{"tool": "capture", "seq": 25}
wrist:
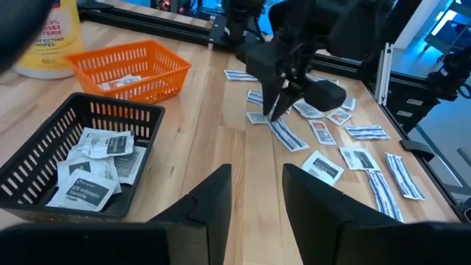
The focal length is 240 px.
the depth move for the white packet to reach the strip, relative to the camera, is farther
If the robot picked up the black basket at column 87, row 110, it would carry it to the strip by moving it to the right in the frame.
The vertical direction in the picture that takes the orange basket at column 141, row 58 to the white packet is down.
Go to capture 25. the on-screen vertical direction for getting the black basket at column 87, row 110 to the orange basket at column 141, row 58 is up
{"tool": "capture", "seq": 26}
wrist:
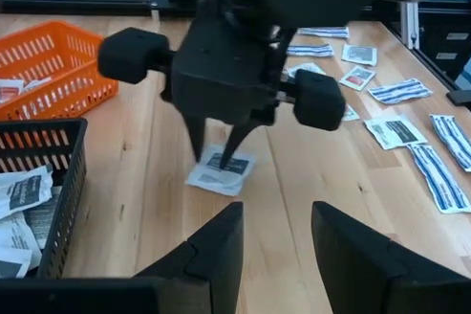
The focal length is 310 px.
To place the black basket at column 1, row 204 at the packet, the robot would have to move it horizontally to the right in the image.
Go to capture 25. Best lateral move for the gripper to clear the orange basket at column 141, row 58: right.
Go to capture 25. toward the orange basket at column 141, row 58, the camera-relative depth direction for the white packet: farther
